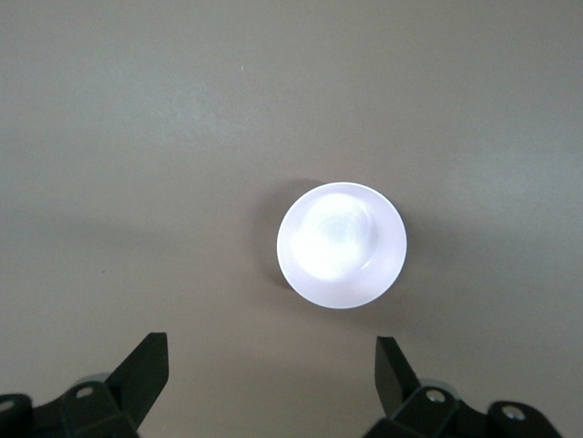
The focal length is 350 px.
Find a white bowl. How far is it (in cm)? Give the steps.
Location: (341, 237)
Opposite edges: (277, 245), (405, 245)
Size in pixels = 405 - 277 = 128 px
Real size ≈ 12.5 cm
Depth = focal length * real size / size in pixels = 350 * 12.5 / 128 = 34.2 cm
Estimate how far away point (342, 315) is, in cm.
38.2
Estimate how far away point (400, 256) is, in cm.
34.2
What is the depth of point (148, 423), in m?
0.40
